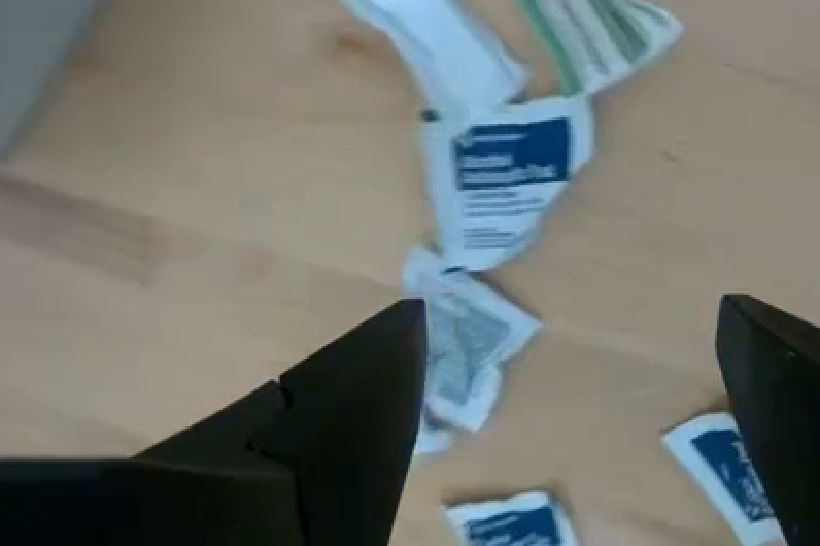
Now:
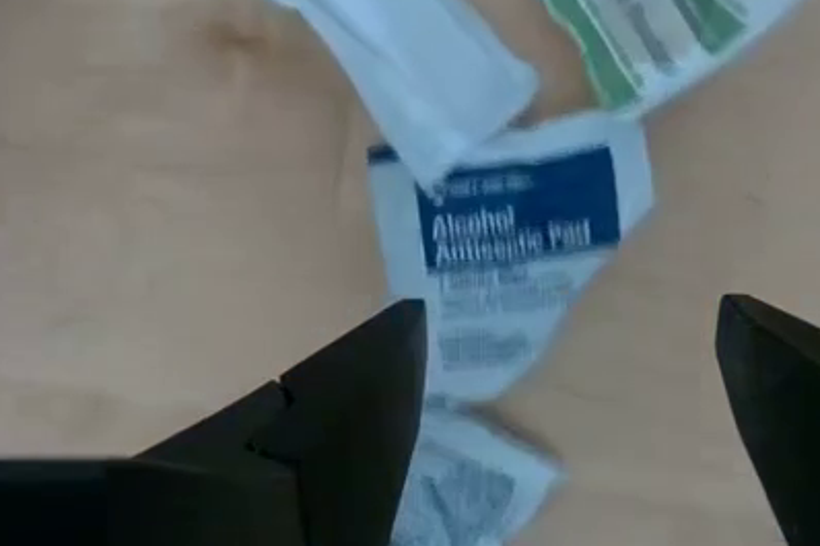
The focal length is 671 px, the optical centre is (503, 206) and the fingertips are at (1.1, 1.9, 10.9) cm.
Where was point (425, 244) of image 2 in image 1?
[454, 171]
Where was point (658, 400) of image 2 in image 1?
[603, 281]
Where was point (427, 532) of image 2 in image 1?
[449, 350]
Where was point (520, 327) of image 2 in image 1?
[511, 225]
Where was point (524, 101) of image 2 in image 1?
[518, 88]
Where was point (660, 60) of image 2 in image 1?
[599, 65]
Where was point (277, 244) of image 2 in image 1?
[367, 167]
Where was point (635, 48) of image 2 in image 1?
[584, 57]
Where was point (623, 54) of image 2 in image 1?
[577, 60]
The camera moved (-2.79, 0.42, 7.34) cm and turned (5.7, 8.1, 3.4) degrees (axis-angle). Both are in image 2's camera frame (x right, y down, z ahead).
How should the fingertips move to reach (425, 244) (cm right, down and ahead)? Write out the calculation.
In image 1: (454, 171)
Lens distortion: small
Without the rotation = (454, 171) rotated by (-5.7, -8.1, -3.4) degrees = (357, 244)
Disparity in x = 357 - 425 = -68 px
Pixels from centre = 357 - 503 = -146 px
Depth = (focal length * move right - pixels from centre * move ahead) / disparity = (671 * (-2.79) - (-146) * 7.34) / (-68) = (-1872.09 - (-1071.64)) / (-68) = -800.45 / (-68) = 11.8 cm
Right of the camera = (x - centre x) * depth / focal length = (425 - 503) * 11.8 / 671 = -1.4 cm
Down from the camera = (y - centre y) * depth / focal length = (244 - 206) * 11.8 / 671 = 0.7 cm
From the fingertips = (right, down, depth) - fingertips = (-1.4, 0.7, 11.8) - (1.1, 1.9, 10.9) = (-2.5, -1.2, 0.9) cm
Between the fingers? maybe
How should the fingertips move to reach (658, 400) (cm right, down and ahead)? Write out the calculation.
In image 1: (603, 281)
Lens distortion: small
Without the rotation = (603, 281) rotated by (-5.7, -8.1, -3.4) degrees = (514, 345)
Disparity in x = 514 - 658 = -144 px
Pixels from centre = 514 - 503 = 11 px
Depth = (focal length * move right - pixels from centre * move ahead) / disparity = (671 * (-2.79) - 11 * 7.34) / (-144) = (-1872.09 - 80.74) / (-144) = -1952.83 / (-144) = 13.6 cm
Right of the camera = (x - centre x) * depth / focal length = (658 - 503) * 13.6 / 671 = 3.1 cm
Down from the camera = (y - centre y) * depth / focal length = (400 - 206) * 13.6 / 671 = 3.9 cm
From the fingertips = (right, down, depth) - fingertips = (3.1, 3.9, 13.6) - (1.1, 1.9, 10.9) = (2.0, 2.0, 2.7) cm
Between the fingers? no
